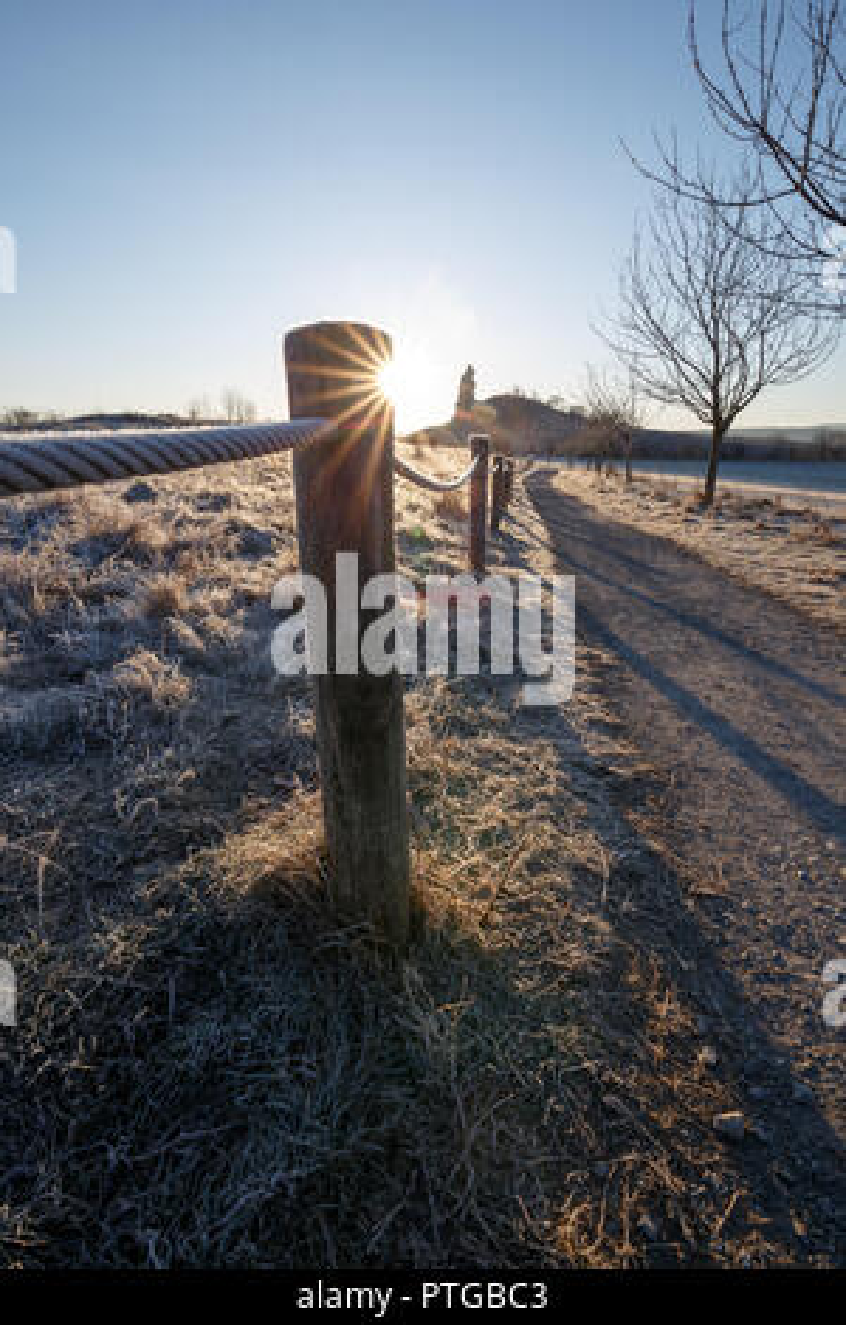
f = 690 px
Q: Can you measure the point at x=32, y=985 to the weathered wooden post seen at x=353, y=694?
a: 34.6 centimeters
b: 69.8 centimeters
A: b: 69.8 centimeters
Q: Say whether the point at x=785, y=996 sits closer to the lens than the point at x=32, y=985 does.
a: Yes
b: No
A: b: No
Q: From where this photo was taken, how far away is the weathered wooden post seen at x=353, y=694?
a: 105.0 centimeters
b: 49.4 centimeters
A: a: 105.0 centimeters
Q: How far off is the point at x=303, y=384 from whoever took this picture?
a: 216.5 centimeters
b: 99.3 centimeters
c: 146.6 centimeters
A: b: 99.3 centimeters
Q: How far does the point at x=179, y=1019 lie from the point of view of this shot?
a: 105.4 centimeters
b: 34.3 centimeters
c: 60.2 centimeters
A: a: 105.4 centimeters
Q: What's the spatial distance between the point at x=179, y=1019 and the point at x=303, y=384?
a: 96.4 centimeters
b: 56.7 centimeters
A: a: 96.4 centimeters
